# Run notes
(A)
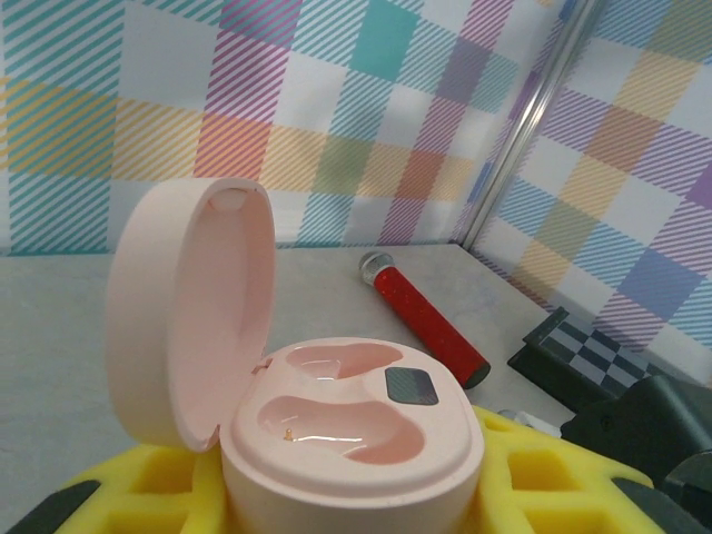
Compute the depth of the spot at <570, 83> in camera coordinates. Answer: 78.0 cm
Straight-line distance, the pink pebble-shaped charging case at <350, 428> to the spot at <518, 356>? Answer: 54.7 cm
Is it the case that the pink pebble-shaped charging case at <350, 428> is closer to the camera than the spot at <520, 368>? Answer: yes
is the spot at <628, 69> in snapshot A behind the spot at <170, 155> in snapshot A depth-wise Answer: yes
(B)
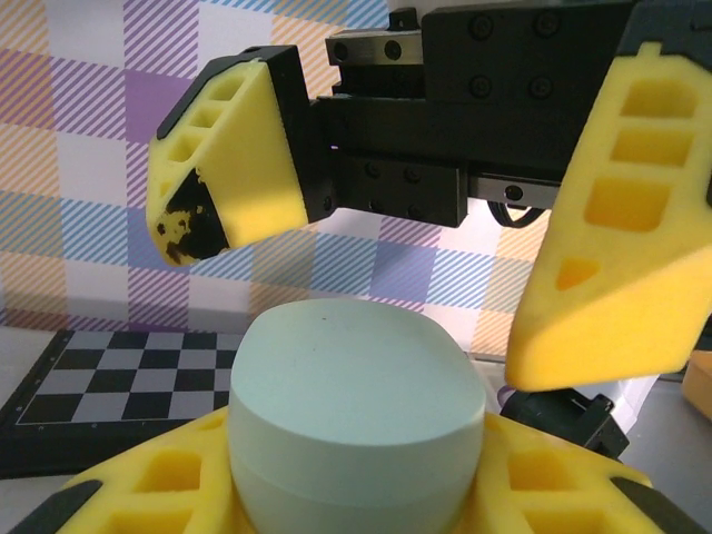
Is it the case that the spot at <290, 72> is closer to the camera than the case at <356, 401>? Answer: no
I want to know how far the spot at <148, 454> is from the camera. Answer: 6.7 cm
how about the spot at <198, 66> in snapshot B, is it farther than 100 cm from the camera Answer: no
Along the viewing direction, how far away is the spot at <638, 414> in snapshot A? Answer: 15.7 cm
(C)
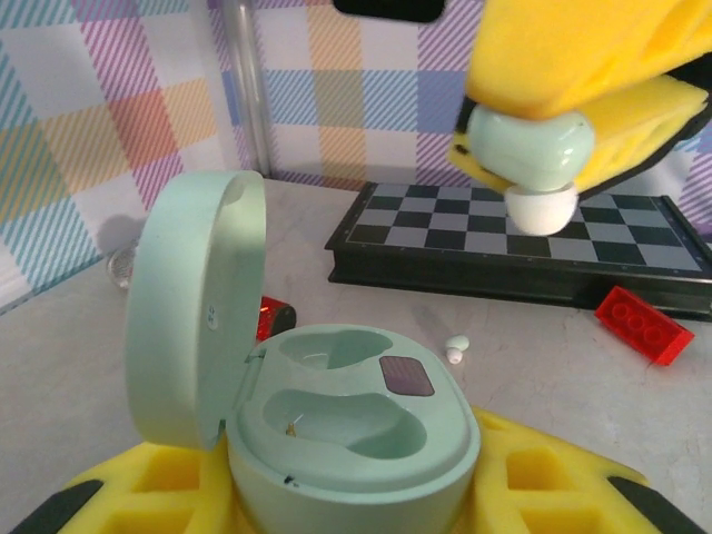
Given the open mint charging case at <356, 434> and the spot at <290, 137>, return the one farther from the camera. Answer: the spot at <290, 137>
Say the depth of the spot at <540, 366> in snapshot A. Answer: 54.3 cm
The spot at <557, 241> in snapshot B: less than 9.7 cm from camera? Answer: yes
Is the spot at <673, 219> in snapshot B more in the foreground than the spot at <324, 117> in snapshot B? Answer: yes
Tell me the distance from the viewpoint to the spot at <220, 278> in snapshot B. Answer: 63.5 cm
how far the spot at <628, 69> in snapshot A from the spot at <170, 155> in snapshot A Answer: 72.4 cm
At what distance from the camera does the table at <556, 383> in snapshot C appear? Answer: 33.0 cm
